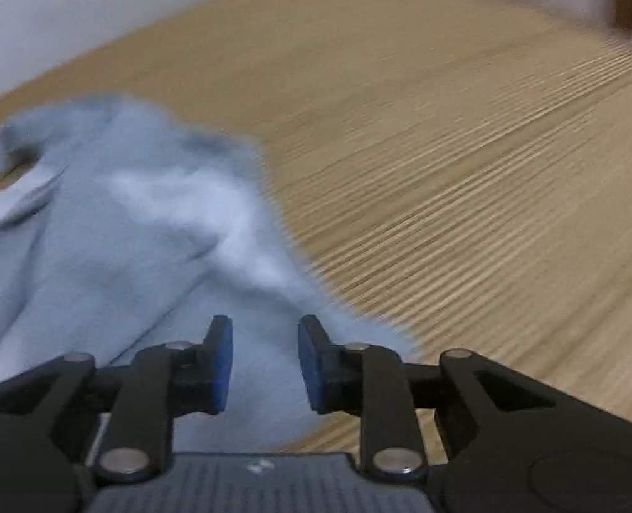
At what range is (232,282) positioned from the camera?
245 mm

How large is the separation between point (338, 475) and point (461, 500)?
0.056 feet

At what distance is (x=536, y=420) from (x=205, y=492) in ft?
0.173

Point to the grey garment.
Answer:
[128,235]

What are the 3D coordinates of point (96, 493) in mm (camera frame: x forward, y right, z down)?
(51, -28, 32)

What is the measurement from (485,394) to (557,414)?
15mm

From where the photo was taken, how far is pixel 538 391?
8.1cm

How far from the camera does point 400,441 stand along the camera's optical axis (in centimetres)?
6.7

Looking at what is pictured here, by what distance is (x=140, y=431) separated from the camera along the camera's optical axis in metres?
0.066

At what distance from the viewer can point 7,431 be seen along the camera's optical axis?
5.7 cm

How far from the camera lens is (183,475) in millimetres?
56

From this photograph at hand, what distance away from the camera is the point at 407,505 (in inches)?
2.06

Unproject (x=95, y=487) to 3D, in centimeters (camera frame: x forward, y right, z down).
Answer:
(5.3, -2.9, 3.2)

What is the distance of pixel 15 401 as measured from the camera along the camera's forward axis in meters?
0.071

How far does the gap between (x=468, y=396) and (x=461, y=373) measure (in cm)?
1.1
